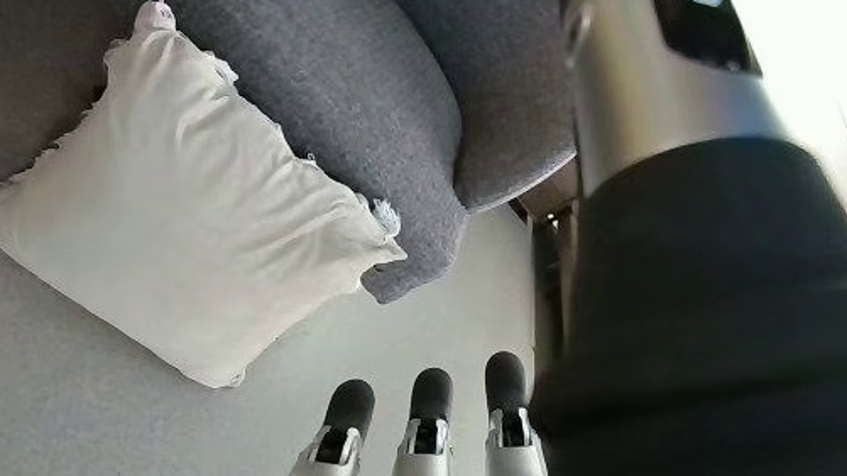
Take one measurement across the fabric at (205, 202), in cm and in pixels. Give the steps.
True span: about 34.8 cm
Edge pixels: (98, 317), (278, 126)
Span in the image = sqrt((278 - 98)^2 + (317 - 126)^2) = 262 px
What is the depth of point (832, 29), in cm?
186.5
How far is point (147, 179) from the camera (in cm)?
60.0
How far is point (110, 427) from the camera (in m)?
0.711
